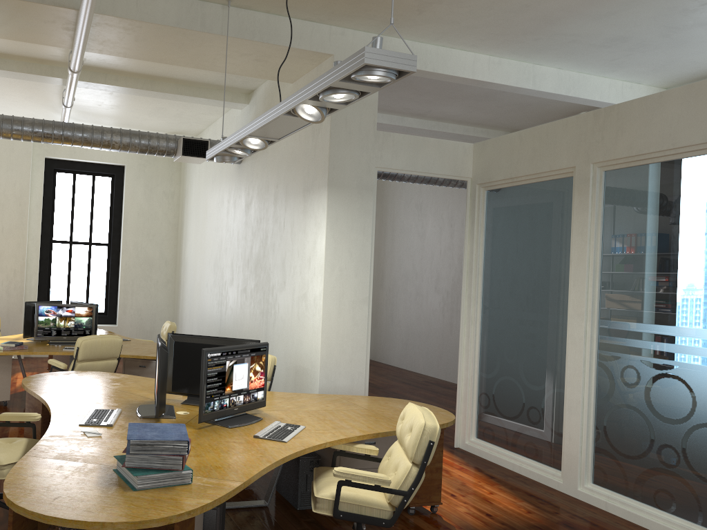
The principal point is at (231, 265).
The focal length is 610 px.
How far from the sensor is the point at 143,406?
475 centimetres

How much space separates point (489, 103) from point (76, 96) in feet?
20.1

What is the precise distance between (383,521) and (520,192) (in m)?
4.07

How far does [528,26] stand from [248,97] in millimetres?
3878

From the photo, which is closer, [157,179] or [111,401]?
[111,401]

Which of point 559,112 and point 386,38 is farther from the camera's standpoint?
point 559,112

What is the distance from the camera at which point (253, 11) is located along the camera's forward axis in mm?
6077

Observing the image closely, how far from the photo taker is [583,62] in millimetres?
7022

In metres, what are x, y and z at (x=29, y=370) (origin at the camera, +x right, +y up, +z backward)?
(-3.43, -1.80, -10.42)

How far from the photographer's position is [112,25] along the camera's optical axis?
5.86m

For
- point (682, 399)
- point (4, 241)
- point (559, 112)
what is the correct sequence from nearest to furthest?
point (682, 399) < point (559, 112) < point (4, 241)

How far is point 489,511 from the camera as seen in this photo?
16.3ft

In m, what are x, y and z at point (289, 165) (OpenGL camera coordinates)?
(0.70, 1.19, -7.32)

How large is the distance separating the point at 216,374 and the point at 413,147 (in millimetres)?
3756

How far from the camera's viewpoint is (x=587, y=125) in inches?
214

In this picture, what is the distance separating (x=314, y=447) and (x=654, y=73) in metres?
6.56

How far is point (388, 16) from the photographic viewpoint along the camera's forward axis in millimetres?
6071

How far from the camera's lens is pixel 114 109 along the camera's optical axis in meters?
10.1

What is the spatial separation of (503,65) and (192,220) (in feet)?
20.7

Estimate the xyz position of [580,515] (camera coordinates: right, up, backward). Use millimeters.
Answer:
(2834, -2028, -4960)

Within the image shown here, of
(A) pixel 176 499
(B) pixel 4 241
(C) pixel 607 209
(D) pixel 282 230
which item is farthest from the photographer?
(B) pixel 4 241

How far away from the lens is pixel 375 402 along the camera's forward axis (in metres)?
5.41
